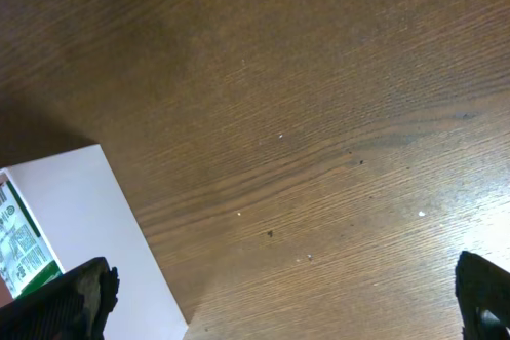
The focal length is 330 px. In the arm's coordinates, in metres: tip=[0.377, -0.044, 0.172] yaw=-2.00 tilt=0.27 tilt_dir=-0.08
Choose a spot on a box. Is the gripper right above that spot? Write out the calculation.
Box: pixel (66, 185)
Going straight down, the gripper lands at: (294, 158)
Gap right in the image ≈ -0.157 m
Gap up in the image ≈ -0.012 m
Image right, in the arm's axes = (cos(yaw), sin(yaw)) = (cos(-2.00), sin(-2.00)) = (-0.416, -0.909)
Image up, in the arm's axes = (-sin(yaw), cos(yaw)) = (0.909, -0.416)
Move = gap right · image right + gap up · image up = -0.157 · (-0.416, -0.909) + (-0.012) · (0.909, -0.416) = (0.054, 0.148) m
New position = tip + move = (0.377, -0.044) + (0.054, 0.148) = (0.431, 0.104) m
Length of the move = √(0.054² + 0.148²) = 0.158 m
Lined up (within 0.02 m)? 0.158 ≥ 0.02, so no
